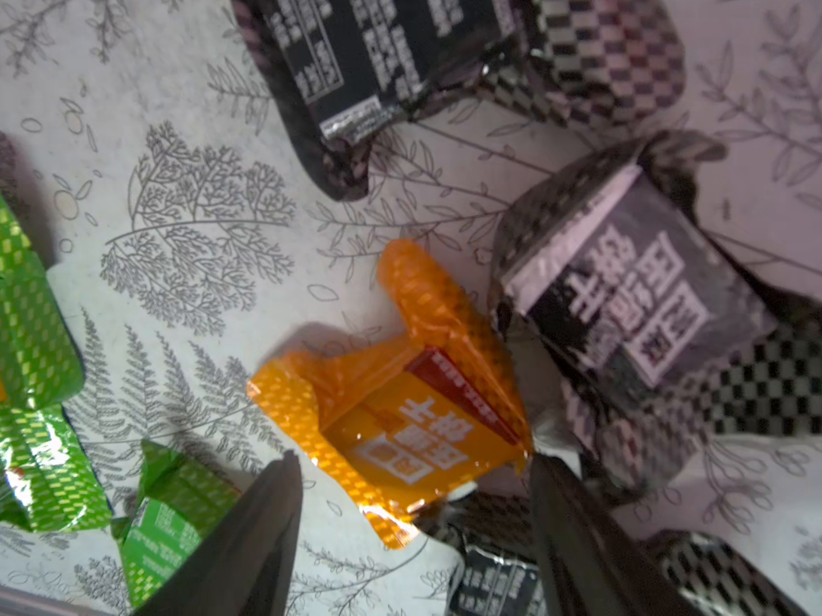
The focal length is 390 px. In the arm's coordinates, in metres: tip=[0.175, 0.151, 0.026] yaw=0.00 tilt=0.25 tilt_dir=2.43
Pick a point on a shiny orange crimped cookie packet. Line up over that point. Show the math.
Shiny orange crimped cookie packet: pixel (405, 416)
Where the gripper would land: (417, 466)
Offset right in the image ≈ -0.003 m
Offset up in the image ≈ 0.014 m
Image right, in the arm's axes = (cos(yaw), sin(yaw)) = (cos(0.00), sin(0.00)) = (1.000, 0.000)
Image up, in the arm's axes = (-sin(yaw), cos(yaw)) = (0.000, 1.000)
Move = offset right × image right + offset up × image up = -0.003 × (1.000, 0.000) + 0.014 × (0.000, 1.000) = (-0.003, 0.014) m
New position = tip + move = (0.175, 0.151) + (-0.003, 0.014) = (0.172, 0.165) m
Length of the move = √((-0.003)² + 0.014²) = 0.014 m
Lined up to begin with (within 0.02 m)? 0.014 < 0.02, so yes
